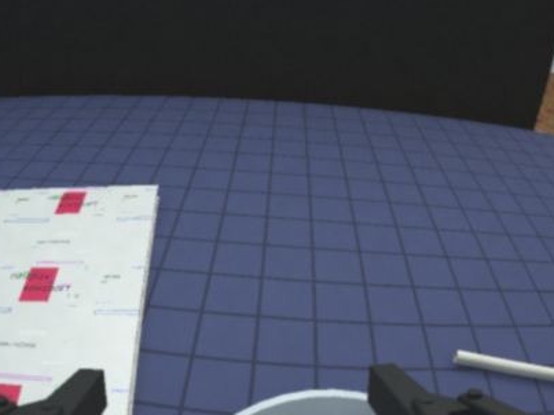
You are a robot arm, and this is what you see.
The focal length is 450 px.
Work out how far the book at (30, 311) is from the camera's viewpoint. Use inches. 8.2 inches
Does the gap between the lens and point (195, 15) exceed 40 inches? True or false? false
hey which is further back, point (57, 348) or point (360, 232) point (360, 232)
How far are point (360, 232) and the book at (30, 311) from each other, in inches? 8.3 inches
